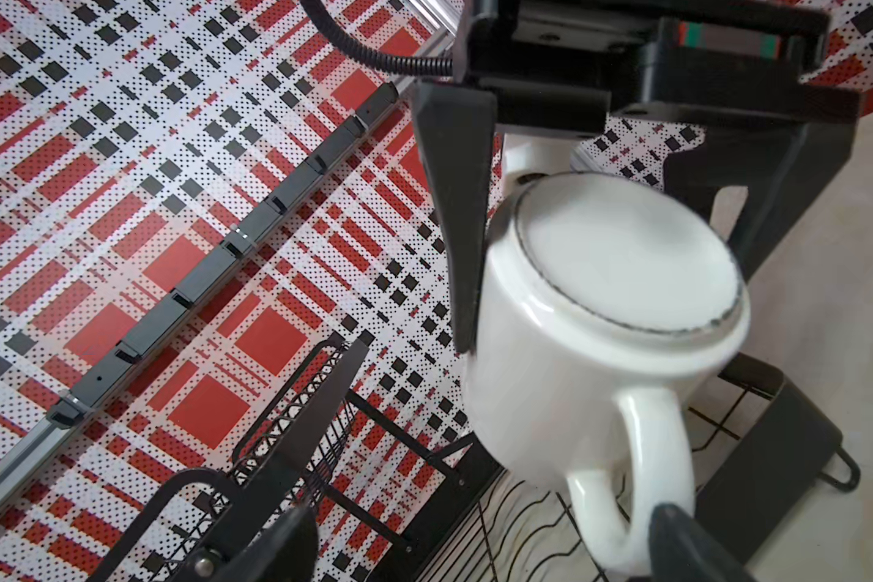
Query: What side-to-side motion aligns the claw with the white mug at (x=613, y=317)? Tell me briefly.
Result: Should be 33 millimetres right.
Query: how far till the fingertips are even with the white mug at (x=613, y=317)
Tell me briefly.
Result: The white mug at (x=613, y=317): 26 millimetres.
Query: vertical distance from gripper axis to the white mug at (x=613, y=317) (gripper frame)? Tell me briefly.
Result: Just 37 millimetres up.
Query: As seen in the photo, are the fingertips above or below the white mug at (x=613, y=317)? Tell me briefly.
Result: The fingertips appear below the white mug at (x=613, y=317) in the photo.
